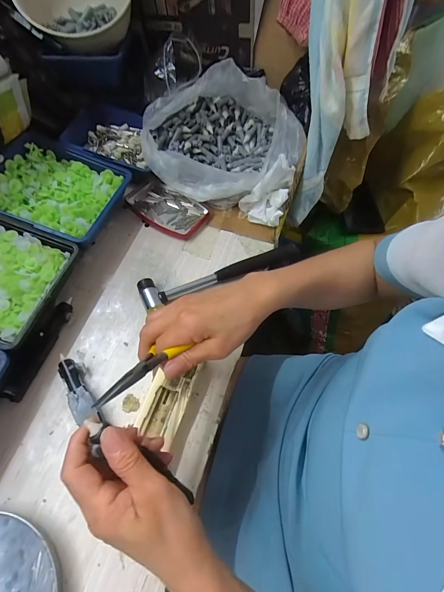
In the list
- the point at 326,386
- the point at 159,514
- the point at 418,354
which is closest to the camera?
the point at 159,514

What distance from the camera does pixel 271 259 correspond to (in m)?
0.443

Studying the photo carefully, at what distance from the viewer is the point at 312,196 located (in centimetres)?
50.0

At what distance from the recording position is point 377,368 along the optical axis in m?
0.247

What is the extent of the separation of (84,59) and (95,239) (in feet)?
0.914

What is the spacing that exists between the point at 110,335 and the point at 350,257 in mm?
305

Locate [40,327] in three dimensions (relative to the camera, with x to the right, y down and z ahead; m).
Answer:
(-0.213, 0.037, 0.356)

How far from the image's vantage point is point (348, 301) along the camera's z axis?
361 millimetres

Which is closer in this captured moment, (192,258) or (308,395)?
(308,395)

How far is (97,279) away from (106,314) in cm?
5.6

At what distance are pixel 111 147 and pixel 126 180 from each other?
0.089 meters

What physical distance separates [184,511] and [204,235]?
35.1 centimetres

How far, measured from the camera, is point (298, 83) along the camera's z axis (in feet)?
1.619

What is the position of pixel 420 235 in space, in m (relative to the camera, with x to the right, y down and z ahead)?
(0.195, -0.060, 0.298)

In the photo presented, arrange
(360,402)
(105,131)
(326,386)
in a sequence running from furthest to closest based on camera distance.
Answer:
(105,131) > (326,386) > (360,402)

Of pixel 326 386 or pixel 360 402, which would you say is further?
pixel 326 386

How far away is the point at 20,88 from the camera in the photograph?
0.393 m

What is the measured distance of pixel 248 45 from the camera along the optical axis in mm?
534

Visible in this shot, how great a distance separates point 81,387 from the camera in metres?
0.331

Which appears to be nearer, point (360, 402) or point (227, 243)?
point (360, 402)

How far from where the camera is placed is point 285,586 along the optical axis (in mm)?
331

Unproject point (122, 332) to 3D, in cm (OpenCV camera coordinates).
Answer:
(-12.6, 4.6, 38.3)

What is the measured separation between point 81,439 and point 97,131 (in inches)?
19.68
